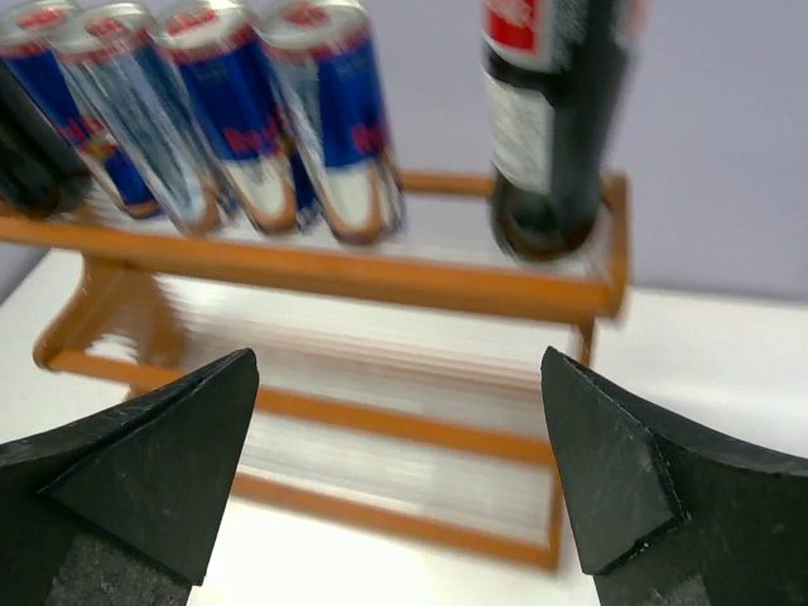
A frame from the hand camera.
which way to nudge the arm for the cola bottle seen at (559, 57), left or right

right

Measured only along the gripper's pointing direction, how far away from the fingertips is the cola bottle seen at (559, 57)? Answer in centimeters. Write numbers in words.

twelve centimetres

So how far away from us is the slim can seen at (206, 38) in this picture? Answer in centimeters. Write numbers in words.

twenty-three centimetres

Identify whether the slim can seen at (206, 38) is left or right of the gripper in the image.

left

